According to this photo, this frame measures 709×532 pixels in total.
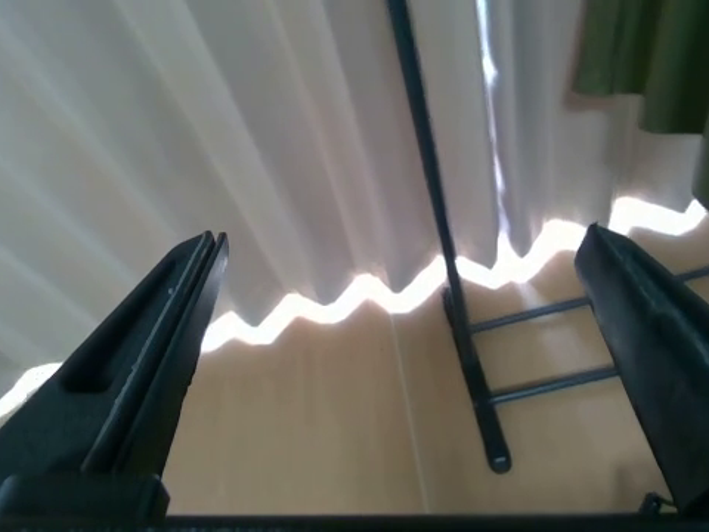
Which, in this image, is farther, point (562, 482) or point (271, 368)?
point (271, 368)

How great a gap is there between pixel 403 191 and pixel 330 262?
9.22 inches

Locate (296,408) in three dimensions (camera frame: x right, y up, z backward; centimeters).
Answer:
(-12.3, -29.8, -101.6)

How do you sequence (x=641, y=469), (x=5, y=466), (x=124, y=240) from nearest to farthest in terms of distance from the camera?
(x=5, y=466), (x=641, y=469), (x=124, y=240)

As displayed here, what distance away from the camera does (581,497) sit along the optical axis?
748mm

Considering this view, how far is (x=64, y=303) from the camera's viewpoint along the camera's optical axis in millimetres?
1054

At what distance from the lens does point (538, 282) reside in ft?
3.371

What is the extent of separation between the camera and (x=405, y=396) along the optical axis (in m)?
0.955

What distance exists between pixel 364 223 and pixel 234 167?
11.44 inches

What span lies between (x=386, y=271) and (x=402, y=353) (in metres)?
0.183

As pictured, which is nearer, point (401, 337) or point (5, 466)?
point (5, 466)

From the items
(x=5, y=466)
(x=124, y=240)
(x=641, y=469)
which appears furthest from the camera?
(x=124, y=240)

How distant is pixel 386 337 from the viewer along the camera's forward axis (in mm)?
1057

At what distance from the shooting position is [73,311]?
3.522 ft

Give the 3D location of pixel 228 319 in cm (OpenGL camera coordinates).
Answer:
(-30.0, -12.7, -115.2)

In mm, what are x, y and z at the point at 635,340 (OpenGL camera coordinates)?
(70, -18, -118)

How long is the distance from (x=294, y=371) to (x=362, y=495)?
313 millimetres

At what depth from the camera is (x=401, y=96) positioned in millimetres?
815

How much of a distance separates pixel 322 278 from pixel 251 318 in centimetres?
21.1

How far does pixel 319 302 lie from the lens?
1129 mm

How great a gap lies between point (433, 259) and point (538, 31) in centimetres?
52.9

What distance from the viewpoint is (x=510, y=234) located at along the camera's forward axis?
1.020m

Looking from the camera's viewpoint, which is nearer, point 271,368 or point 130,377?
point 130,377
